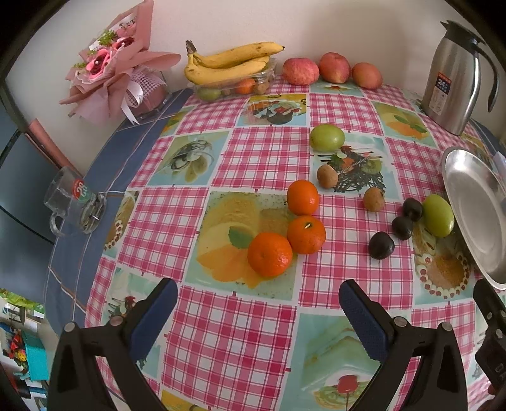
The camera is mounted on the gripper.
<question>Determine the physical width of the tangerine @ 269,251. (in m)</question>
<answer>~0.039m.</answer>
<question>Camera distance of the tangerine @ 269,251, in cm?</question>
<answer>~15.9cm.</answer>
